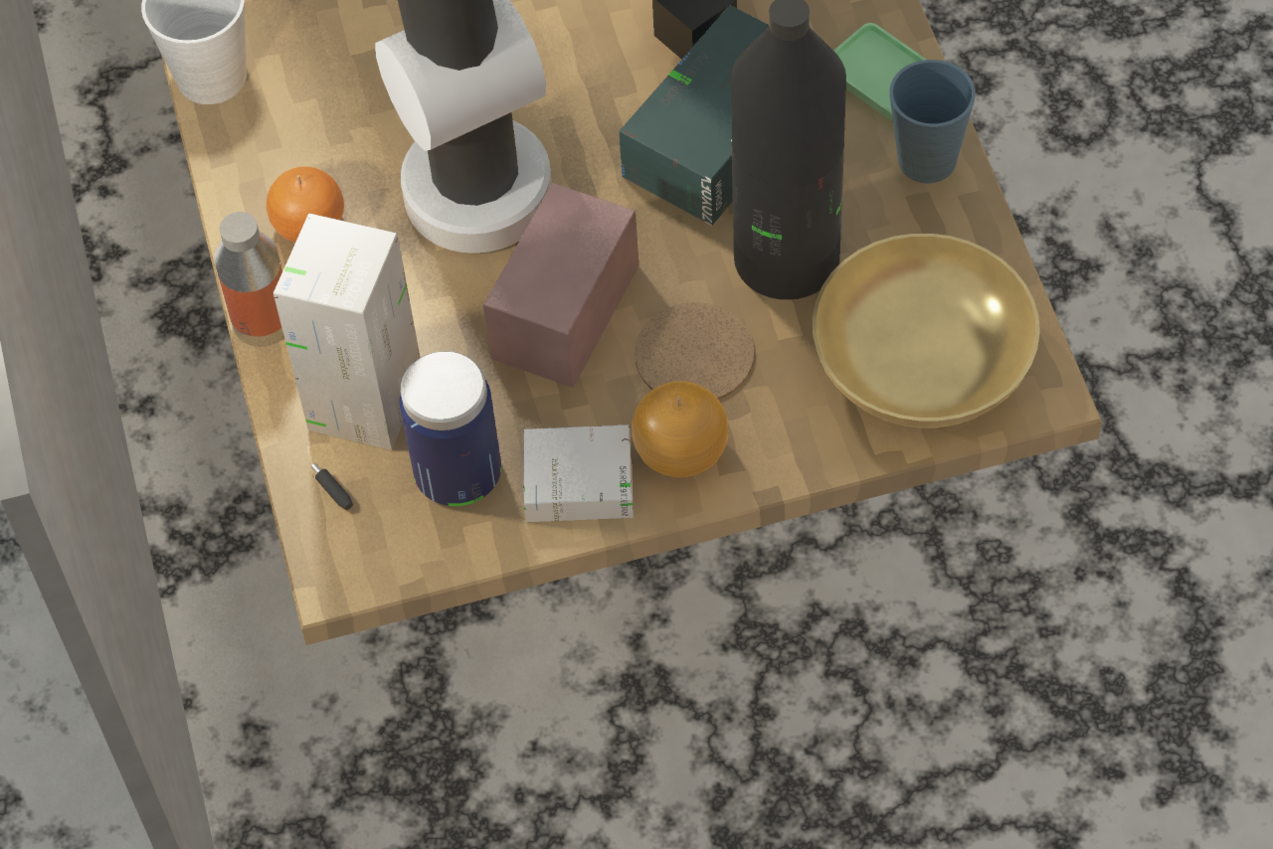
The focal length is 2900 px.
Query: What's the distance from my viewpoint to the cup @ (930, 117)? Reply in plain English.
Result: 2.4 meters.
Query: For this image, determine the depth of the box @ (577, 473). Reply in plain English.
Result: 2.3 meters or so.
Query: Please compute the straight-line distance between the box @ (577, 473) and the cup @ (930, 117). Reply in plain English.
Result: 0.5 meters or so.
